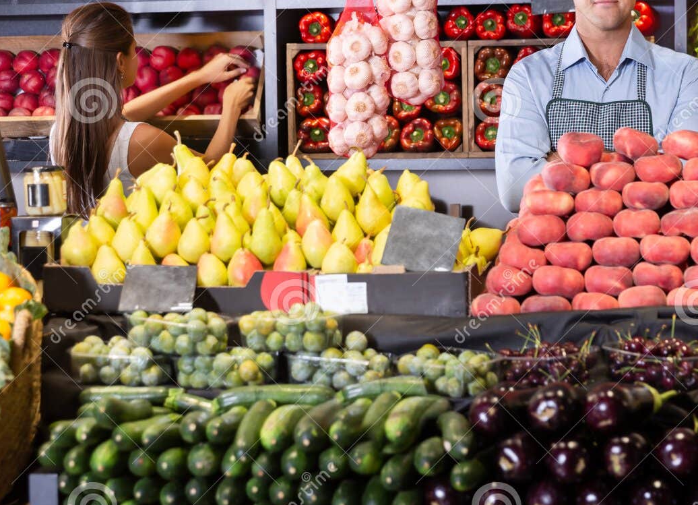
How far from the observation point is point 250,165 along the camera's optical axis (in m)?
2.87

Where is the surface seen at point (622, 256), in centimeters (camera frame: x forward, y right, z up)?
(220, 58, -1)

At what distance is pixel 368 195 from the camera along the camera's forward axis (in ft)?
8.50

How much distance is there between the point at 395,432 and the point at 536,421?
21cm

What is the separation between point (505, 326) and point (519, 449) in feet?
1.69

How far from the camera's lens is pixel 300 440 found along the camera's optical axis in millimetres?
1635

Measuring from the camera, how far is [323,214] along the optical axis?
2.57m

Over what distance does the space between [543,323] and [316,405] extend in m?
0.56

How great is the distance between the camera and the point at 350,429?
1640mm

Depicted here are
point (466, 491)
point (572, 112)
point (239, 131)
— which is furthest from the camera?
point (239, 131)

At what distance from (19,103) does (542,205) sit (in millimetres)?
3069

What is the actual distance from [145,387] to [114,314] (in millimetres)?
498

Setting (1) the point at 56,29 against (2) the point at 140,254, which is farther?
(1) the point at 56,29

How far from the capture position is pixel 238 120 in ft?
14.4

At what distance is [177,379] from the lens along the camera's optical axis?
6.30 ft

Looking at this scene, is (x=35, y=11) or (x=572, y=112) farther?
(x=35, y=11)

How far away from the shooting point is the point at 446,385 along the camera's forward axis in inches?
70.0

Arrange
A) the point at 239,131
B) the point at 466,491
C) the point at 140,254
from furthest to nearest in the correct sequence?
1. the point at 239,131
2. the point at 140,254
3. the point at 466,491

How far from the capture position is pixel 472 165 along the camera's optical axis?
4351 millimetres

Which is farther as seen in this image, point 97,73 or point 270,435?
point 97,73

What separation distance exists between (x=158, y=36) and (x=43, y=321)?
282 cm

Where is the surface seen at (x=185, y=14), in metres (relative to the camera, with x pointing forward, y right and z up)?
(4.89, -0.76, 1.11)

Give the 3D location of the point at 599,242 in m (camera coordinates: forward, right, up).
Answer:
(2.22, 0.53, 0.02)
